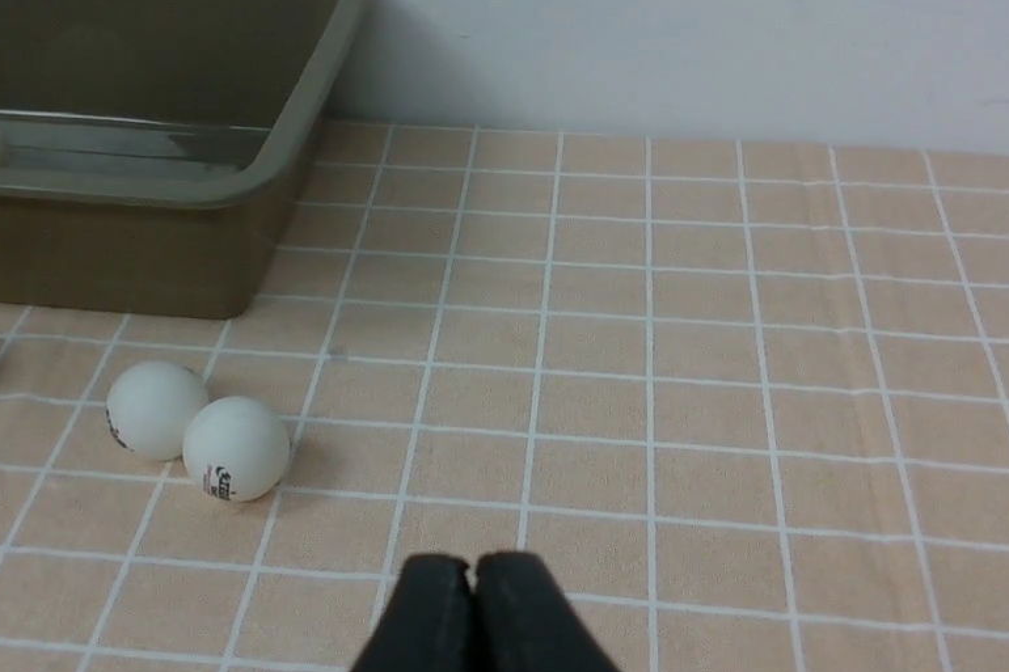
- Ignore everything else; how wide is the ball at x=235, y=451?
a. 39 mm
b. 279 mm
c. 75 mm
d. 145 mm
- a
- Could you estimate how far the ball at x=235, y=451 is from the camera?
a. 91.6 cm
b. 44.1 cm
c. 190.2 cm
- b
